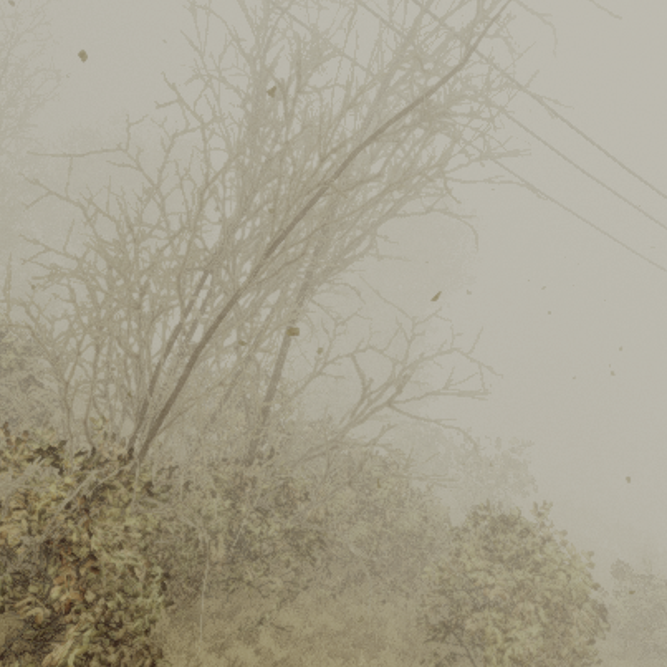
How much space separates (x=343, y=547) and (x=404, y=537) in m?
1.52

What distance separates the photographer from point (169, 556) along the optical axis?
26.1 feet

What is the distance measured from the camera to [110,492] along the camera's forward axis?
611 cm

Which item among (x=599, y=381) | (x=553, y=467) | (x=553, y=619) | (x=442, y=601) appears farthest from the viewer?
(x=599, y=381)

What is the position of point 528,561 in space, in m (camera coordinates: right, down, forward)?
(3.12, 3.61, 8.09)

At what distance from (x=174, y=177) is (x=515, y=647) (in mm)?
34395

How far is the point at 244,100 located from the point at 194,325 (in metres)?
3.71

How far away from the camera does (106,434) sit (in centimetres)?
644

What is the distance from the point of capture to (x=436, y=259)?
32.3 meters

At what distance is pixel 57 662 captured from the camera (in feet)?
16.0

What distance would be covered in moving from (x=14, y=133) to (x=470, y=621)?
1957cm

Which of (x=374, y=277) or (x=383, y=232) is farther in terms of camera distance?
(x=374, y=277)

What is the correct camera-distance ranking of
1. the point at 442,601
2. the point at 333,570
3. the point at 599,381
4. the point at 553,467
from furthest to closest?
the point at 599,381 > the point at 553,467 > the point at 333,570 > the point at 442,601

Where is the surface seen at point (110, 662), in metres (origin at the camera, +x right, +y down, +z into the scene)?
(-2.29, 3.43, 5.70)

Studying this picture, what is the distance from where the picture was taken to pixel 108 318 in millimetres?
6612

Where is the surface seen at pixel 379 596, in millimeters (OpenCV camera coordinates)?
(969, 5233, 10420)

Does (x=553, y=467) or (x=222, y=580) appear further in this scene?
(x=553, y=467)

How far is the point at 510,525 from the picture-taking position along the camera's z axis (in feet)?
28.5

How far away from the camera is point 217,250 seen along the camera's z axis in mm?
7567
